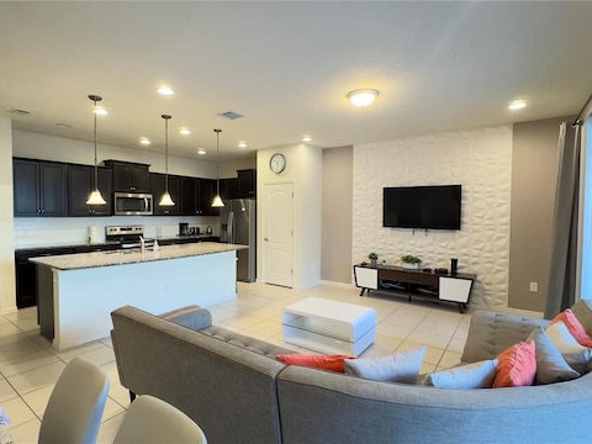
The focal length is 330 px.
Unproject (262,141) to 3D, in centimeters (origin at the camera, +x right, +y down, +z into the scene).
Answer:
(-60, -139, 570)

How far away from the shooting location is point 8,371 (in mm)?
2788

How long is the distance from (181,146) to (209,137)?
1.09 m

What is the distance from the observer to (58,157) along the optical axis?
545 centimetres

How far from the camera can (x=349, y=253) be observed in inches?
244

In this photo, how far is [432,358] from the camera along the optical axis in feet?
10.8

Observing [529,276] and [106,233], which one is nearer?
[529,276]

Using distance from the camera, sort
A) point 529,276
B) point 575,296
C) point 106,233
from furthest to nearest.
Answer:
1. point 106,233
2. point 529,276
3. point 575,296

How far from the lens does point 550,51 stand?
258 cm

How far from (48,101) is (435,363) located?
4833 mm

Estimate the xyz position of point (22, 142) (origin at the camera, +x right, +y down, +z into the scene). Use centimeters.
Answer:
(-431, -125, 503)

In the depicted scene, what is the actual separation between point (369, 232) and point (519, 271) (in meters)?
2.22

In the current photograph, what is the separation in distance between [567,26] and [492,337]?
216 cm

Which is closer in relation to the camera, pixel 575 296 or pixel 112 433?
pixel 112 433

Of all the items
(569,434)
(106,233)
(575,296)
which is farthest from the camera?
(106,233)

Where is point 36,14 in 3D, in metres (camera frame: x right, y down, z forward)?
(-1.61, -1.28, 1.98)

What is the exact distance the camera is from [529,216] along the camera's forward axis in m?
4.66

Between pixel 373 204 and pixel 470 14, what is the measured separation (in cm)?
395

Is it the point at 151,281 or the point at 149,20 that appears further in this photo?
the point at 151,281

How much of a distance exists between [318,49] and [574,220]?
338 centimetres

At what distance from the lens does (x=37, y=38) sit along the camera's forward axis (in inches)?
88.3

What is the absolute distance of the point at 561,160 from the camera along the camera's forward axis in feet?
12.7

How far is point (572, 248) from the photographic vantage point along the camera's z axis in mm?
3788
